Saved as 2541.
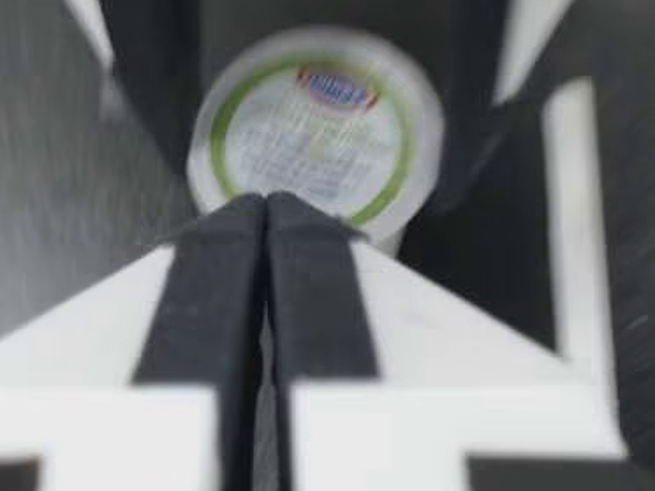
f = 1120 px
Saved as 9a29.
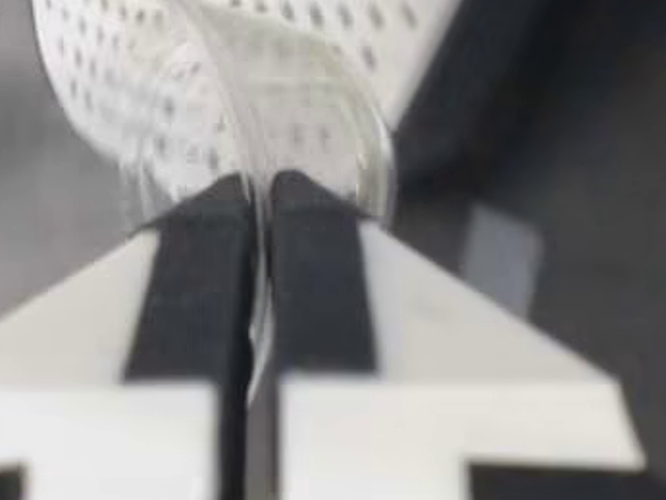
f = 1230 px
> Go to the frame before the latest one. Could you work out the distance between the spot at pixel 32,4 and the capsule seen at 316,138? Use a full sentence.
Taking depth into account, the spot at pixel 32,4 and the capsule seen at 316,138 are 0.114 meters apart.
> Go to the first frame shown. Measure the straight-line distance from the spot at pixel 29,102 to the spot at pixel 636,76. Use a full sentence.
The real-world distance between the spot at pixel 29,102 and the spot at pixel 636,76 is approximately 0.150 meters.
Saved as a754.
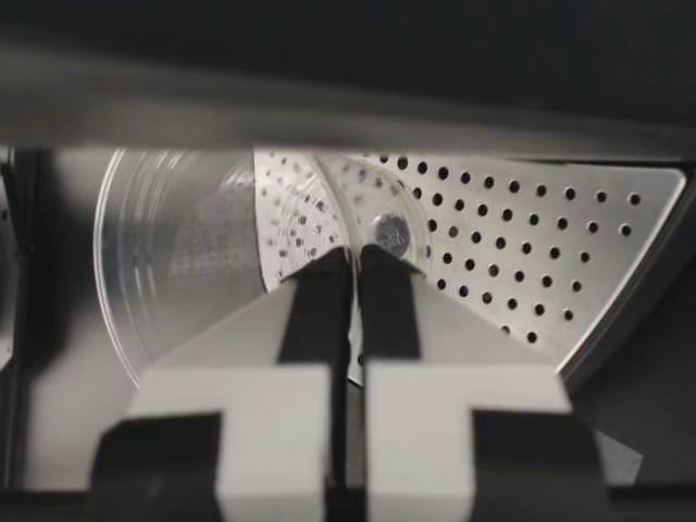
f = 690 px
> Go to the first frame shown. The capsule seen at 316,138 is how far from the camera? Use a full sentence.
The picture puts the capsule seen at 316,138 at a depth of 0.221 meters.
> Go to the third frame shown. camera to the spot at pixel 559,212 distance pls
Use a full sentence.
The depth of the spot at pixel 559,212 is 0.194 meters.
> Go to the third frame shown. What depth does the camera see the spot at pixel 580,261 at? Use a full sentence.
The picture puts the spot at pixel 580,261 at a depth of 0.190 meters.
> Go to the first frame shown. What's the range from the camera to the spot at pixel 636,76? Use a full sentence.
The distance between the camera and the spot at pixel 636,76 comes out to 0.272 meters.
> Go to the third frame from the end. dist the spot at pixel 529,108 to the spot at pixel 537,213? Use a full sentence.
Measured point to point, the spot at pixel 529,108 and the spot at pixel 537,213 are 0.028 meters apart.
